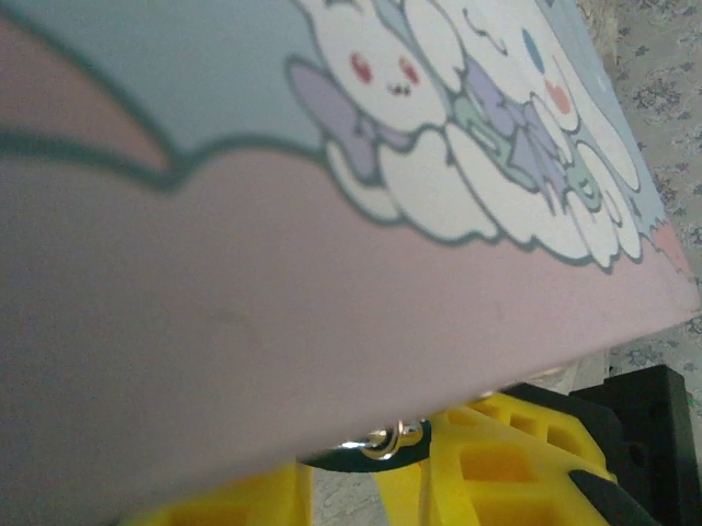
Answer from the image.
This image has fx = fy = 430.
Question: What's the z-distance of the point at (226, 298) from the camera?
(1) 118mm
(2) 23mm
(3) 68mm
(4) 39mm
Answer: (4)

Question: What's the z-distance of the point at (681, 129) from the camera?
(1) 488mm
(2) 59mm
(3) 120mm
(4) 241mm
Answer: (1)

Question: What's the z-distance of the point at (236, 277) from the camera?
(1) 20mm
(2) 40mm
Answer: (2)

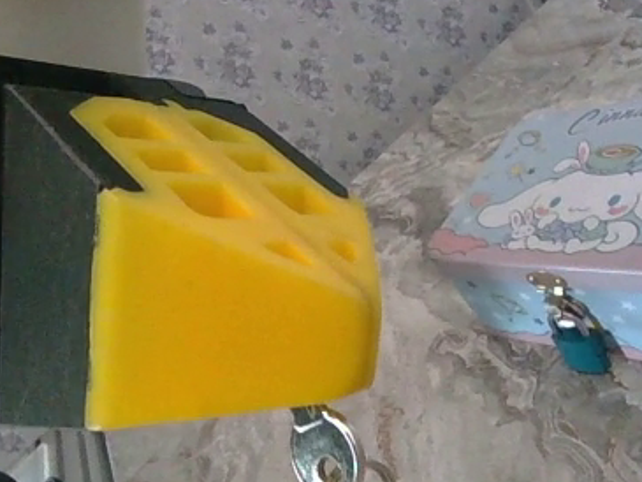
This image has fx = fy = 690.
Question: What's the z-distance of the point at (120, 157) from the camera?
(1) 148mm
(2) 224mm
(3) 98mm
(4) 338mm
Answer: (3)

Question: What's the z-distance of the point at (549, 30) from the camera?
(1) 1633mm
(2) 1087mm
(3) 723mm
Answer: (3)

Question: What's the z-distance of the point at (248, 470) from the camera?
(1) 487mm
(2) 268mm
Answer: (1)

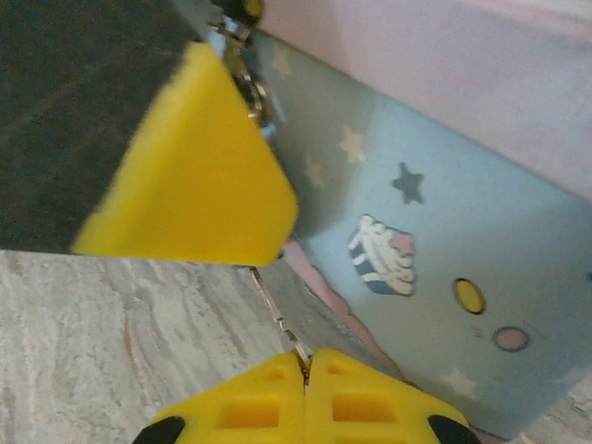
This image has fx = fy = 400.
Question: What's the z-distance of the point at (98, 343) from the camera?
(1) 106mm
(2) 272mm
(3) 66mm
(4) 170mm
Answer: (4)

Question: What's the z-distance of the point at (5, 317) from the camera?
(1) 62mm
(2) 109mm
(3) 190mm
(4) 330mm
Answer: (3)

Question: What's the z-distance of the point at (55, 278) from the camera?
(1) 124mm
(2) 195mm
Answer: (2)

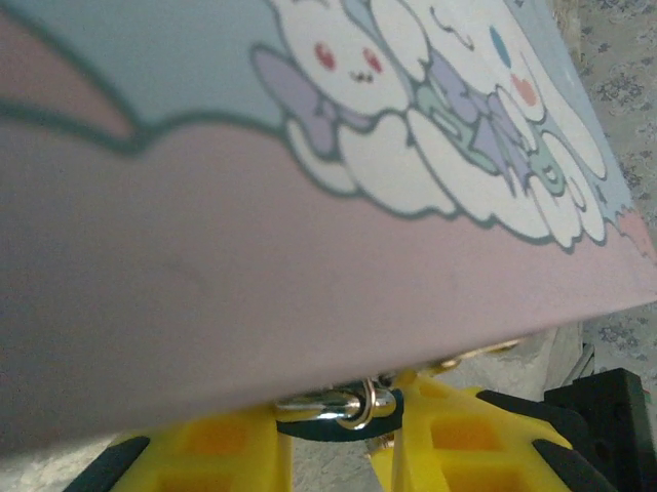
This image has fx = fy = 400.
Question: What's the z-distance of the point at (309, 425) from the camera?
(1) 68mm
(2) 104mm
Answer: (1)

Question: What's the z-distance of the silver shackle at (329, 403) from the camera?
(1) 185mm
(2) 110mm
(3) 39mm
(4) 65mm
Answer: (4)

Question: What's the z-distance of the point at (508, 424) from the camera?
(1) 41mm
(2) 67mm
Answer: (2)

